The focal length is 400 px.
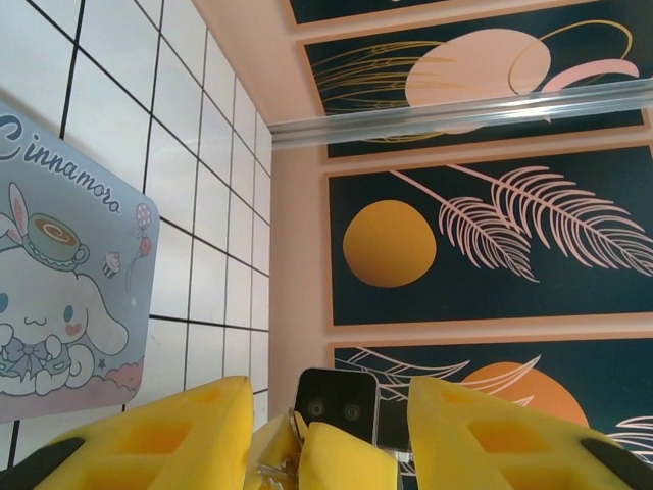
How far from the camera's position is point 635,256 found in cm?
70.2

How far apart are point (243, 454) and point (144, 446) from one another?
22mm

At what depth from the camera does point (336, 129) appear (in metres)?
0.852

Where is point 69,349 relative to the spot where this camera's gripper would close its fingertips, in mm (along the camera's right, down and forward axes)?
(-125, 16, 101)

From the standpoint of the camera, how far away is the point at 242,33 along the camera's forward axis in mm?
611

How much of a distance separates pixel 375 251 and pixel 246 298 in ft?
0.926

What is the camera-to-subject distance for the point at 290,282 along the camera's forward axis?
79.2cm

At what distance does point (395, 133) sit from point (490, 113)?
0.190 m

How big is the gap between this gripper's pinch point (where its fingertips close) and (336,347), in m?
0.685

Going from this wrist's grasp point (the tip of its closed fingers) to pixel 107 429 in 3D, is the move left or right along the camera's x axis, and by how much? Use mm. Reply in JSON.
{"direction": "left", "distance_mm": 38}

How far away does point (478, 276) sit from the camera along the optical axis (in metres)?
0.746

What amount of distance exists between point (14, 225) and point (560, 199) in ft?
2.691

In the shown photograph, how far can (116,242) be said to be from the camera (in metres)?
0.232

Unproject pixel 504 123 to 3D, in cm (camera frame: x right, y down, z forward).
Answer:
(36.1, -24.9, 80.4)

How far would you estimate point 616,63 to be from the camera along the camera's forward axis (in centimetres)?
69.9

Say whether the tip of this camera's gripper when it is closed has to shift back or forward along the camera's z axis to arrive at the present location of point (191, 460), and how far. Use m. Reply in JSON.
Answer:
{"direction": "back", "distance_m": 0.035}

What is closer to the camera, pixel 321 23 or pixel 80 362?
pixel 80 362

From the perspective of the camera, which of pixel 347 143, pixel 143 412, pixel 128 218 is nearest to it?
pixel 143 412

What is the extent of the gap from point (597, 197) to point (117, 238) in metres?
0.808

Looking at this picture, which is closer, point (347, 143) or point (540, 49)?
point (540, 49)

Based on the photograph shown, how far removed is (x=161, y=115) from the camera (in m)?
0.425

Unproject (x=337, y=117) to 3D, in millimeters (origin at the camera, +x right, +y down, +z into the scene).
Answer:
(27, -270, 841)

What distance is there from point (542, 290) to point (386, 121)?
442 mm

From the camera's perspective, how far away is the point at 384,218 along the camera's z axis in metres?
0.806

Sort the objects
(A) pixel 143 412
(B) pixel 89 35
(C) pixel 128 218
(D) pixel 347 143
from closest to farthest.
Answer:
1. (A) pixel 143 412
2. (C) pixel 128 218
3. (B) pixel 89 35
4. (D) pixel 347 143

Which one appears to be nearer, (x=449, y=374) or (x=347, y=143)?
(x=449, y=374)

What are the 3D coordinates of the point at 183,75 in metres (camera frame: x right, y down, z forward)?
(-0.168, -0.204, 0.475)
